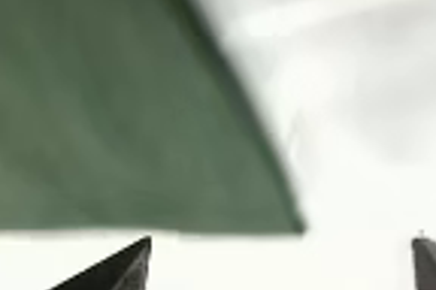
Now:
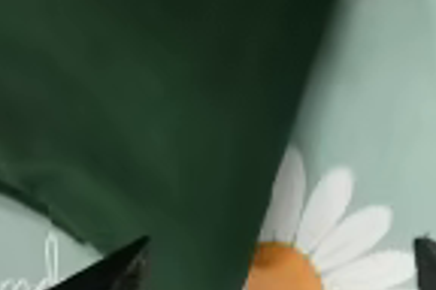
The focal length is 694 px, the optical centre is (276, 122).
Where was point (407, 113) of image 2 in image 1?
out of view
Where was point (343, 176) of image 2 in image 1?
out of view
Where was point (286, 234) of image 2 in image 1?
out of view
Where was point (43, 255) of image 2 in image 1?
out of view
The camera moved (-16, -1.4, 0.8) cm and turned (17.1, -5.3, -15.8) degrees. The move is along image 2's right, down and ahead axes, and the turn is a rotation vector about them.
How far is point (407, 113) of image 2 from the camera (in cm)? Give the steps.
Match in image 1: out of view, so can't triangulate
Estimated depth ≈ 23.9 cm
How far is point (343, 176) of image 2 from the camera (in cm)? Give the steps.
Match in image 1: out of view, so can't triangulate
Estimated depth ≈ 25.9 cm
